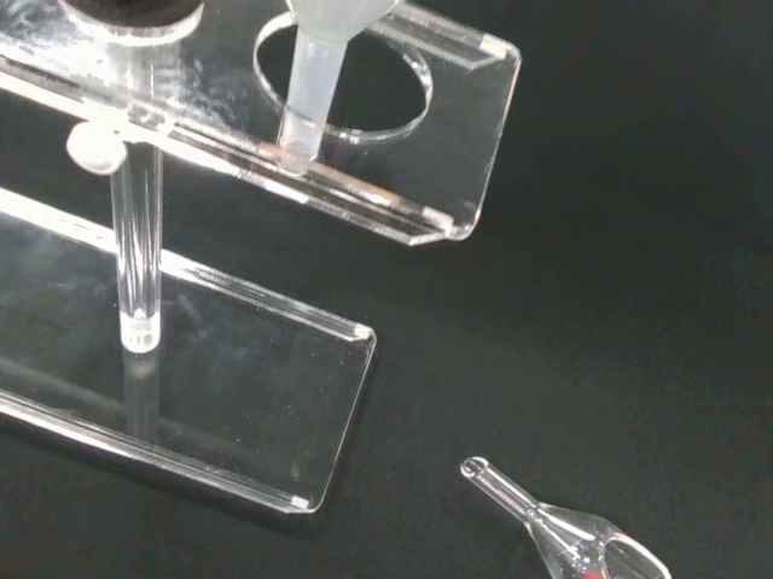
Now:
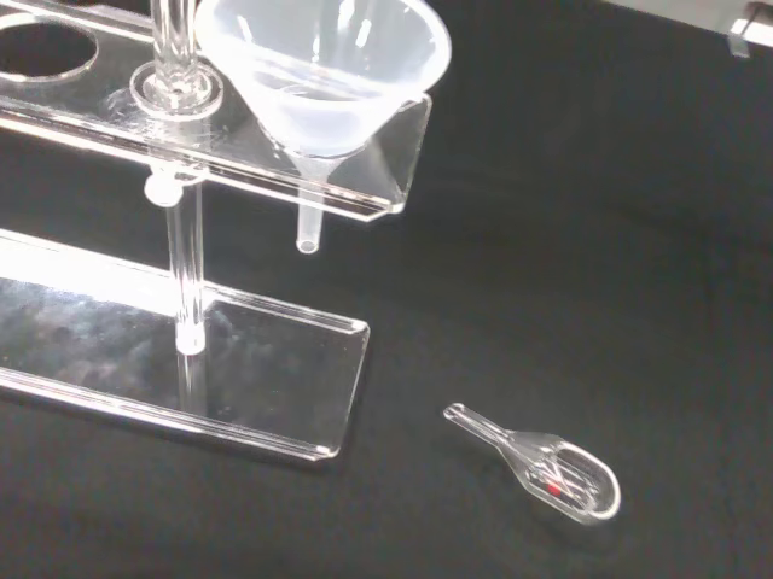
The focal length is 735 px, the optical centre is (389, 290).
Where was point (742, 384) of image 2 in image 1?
out of view
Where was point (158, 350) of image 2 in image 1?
[98, 341]
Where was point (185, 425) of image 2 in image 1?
[121, 449]
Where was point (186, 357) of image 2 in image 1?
[133, 355]
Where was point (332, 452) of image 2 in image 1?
[312, 507]
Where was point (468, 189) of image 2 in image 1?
[513, 167]
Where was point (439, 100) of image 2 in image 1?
hidden
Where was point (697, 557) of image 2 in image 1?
out of view
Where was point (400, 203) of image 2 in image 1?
[466, 223]
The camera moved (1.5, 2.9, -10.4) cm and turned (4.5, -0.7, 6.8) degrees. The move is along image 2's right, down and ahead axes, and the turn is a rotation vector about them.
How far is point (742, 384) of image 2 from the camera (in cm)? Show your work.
Match in image 1: out of view, so can't triangulate
Estimated depth ≈ 49.8 cm
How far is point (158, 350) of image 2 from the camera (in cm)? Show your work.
Match in image 1: (98, 341)
Lens distortion: small
With the camera's turn undone = (98, 341) rotated by (-4.5, 0.7, -6.8) degrees = (117, 433)
Disparity in y = 433 − 350 = 83 px
Pixels from centre = 433 − 290 = 143 px
Depth = (focal length × move down − pixels from centre × move ahead) / disparity = (735 × 2.9 − 143 × (-10.4)) / 83 = (2131.5 − (-1487.2)) / 83 = 3618.7 / 83 = 43.6 cm
